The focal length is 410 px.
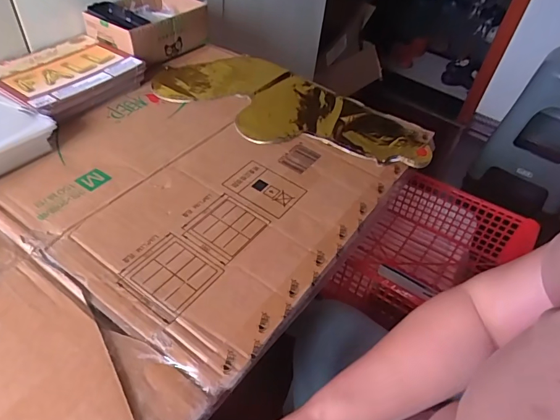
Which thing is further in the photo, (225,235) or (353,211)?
(353,211)

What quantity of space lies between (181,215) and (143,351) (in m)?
0.169

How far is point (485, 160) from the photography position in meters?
2.022

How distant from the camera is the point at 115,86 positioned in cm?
64.8

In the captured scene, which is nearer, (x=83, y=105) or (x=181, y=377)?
(x=181, y=377)

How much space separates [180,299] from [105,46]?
20.44 inches

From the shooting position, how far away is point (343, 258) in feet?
1.575

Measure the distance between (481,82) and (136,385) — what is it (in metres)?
2.724

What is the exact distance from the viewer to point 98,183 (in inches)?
20.00

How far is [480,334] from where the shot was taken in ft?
1.228

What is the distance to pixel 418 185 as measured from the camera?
1076mm

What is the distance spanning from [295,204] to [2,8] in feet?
1.857

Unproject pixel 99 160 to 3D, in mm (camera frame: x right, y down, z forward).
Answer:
(-239, -65, 541)

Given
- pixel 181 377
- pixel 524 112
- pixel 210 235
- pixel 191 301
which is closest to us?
pixel 181 377

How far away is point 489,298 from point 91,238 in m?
0.402

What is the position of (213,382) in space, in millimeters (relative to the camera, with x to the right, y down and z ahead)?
(-58, 151, 357)

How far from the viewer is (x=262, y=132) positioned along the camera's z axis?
62.3 cm

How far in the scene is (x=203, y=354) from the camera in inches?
14.63

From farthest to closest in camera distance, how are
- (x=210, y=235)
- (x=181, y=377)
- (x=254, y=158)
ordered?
(x=254, y=158), (x=210, y=235), (x=181, y=377)

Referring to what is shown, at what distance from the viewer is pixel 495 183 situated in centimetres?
199.8

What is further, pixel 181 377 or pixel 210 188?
pixel 210 188

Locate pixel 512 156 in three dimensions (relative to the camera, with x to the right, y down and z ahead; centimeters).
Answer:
(108.5, -24.8, 199.7)

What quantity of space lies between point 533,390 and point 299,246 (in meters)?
0.276
